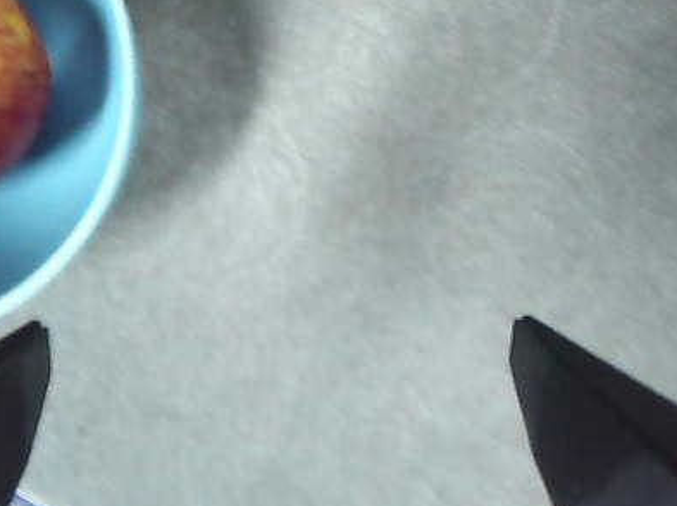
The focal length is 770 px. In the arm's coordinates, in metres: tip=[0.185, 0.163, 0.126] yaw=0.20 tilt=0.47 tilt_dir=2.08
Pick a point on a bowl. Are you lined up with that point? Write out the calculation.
Bowl: pixel (86, 128)
Going straight down, the gripper lands at: (336, 284)
Offset right in the image ≈ -0.073 m
Offset up in the image ≈ 0.044 m
Image right, in the arm's axes = (cos(yaw), sin(yaw)) = (cos(0.20), sin(0.20)) = (0.980, 0.199)
Image up, in the arm's axes = (-sin(yaw), cos(yaw)) = (-0.199, 0.980)
Move = offset right · image right + offset up · image up = -0.073 · (0.980, 0.199) + 0.044 · (-0.199, 0.980) = (-0.080, 0.029) m
New position = tip + move = (0.185, 0.163) + (-0.080, 0.029) = (0.105, 0.192) m
Length of the move = √((-0.080)² + 0.029²) = 0.085 m
Lined up (within 0.02 m)? 0.085 ≥ 0.02, so no
